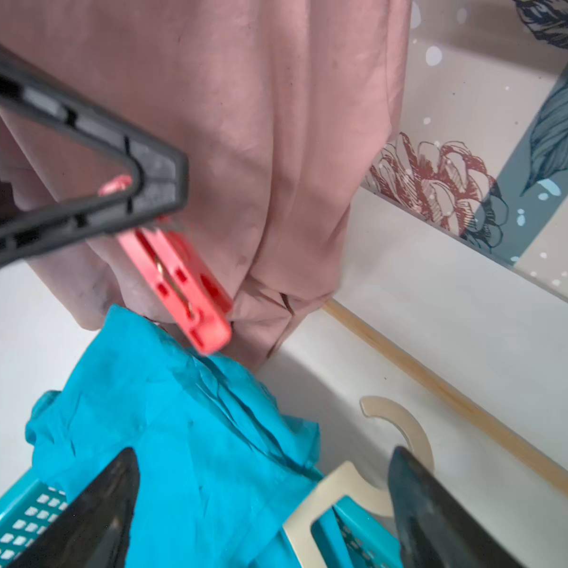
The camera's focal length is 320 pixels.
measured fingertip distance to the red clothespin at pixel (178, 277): 6cm
